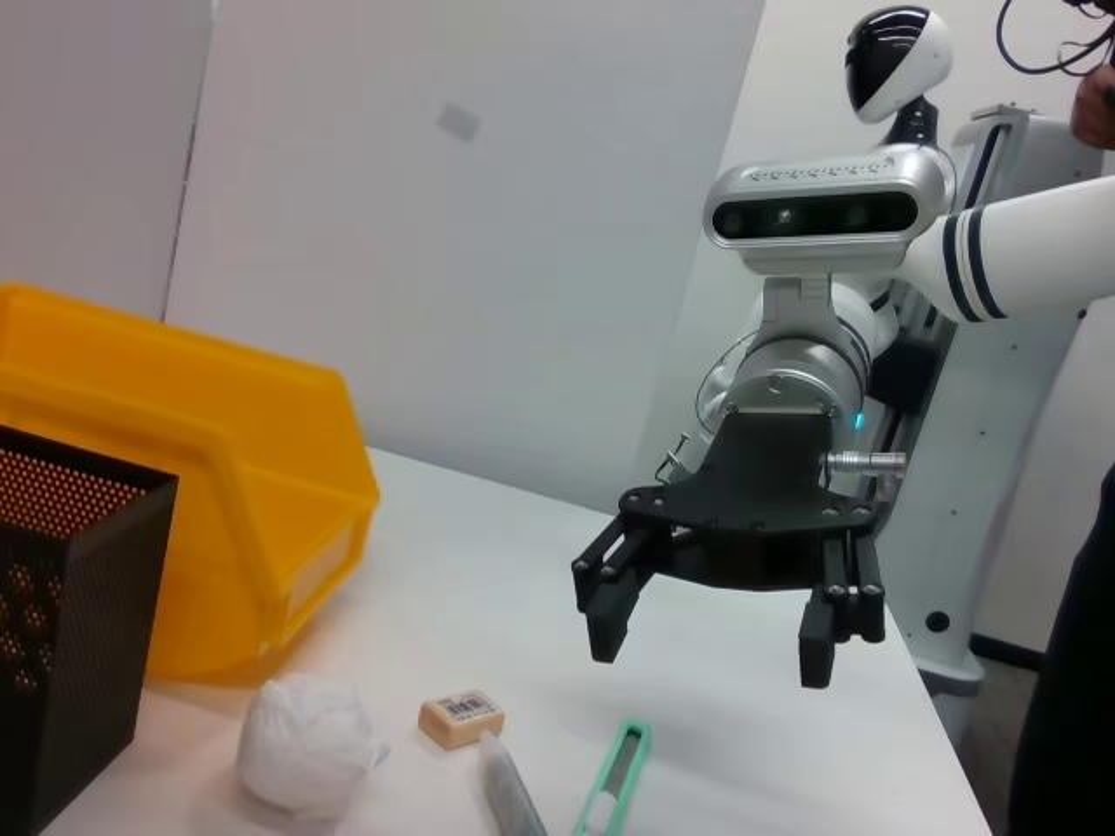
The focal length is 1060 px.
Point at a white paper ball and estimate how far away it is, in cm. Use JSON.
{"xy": [310, 748], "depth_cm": 38.2}
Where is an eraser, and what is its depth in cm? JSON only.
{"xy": [462, 718], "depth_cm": 46.4}
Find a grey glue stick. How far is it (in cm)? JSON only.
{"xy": [509, 793], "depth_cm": 42.0}
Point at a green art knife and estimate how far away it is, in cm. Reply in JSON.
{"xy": [610, 781], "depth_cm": 45.6}
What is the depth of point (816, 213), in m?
0.421
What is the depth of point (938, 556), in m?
2.063
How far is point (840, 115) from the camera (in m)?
2.511
